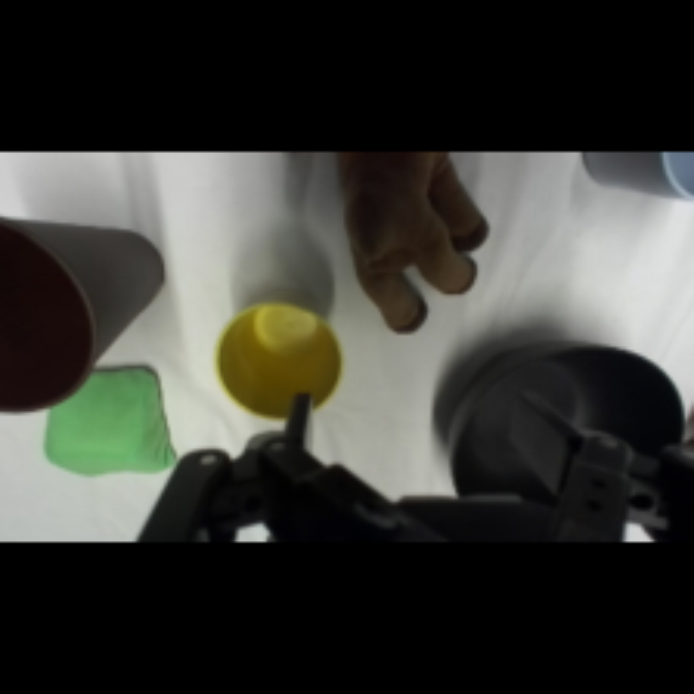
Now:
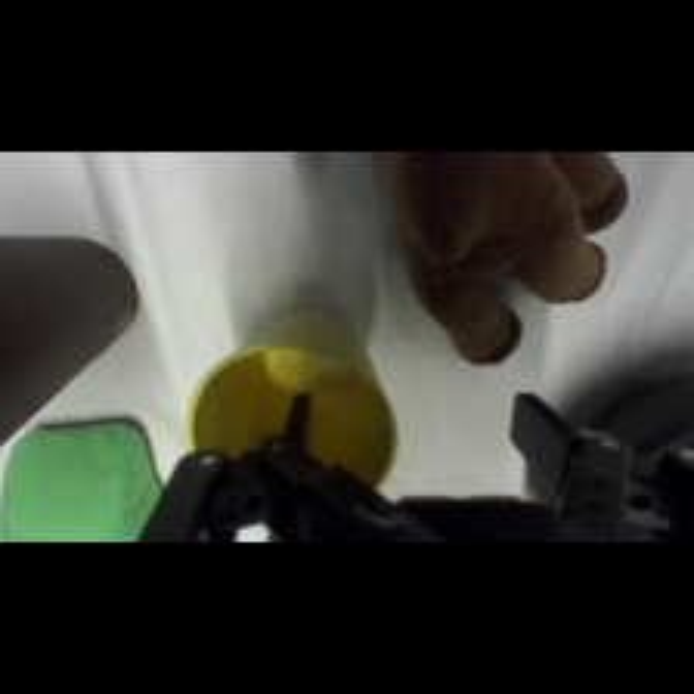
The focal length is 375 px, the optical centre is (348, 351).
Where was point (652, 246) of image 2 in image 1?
[507, 261]
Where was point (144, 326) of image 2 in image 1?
[166, 297]
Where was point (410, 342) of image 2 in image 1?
[356, 317]
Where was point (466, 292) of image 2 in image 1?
[388, 281]
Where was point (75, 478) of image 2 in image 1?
[107, 406]
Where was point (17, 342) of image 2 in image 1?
[119, 292]
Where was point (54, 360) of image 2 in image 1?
[130, 308]
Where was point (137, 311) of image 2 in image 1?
[163, 285]
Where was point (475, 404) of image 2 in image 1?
[399, 362]
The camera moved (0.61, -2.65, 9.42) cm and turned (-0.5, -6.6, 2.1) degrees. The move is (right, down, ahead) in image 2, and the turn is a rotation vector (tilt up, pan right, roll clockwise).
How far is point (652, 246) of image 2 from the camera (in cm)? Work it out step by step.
Same point in image 1: (507, 261)
Lens distortion: small
With the camera's turn undone = (507, 261) rotated by (0.5, 6.6, -2.1) degrees = (557, 245)
Parallax in x = 557 − 652 = -95 px
Pixels from centre = 557 − 348 = 209 px
Depth = (focal length × move right − pixels from centre × move ahead) / parallax = (375 × 0.61 − 209 × 9.42) / (-95) = (228.75 − 1968.78) / (-95) = -1740.03 / (-95) = 18.3 cm
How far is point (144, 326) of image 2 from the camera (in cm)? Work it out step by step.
Same point in image 1: (166, 297)
Lens distortion: small
With the camera's turn undone = (166, 297) rotated by (0.5, 6.6, -2.1) degrees = (215, 302)
Parallax in x = 215 − 144 = 71 px
Pixels from centre = 215 − 348 = -133 px
Depth = (focal length × move right − pixels from centre × move ahead) / parallax = (375 × 0.61 − (-133) × 9.42) / 71 = (228.75 − (-1252.86)) / 71 = 1481.61 / 71 = 20.9 cm
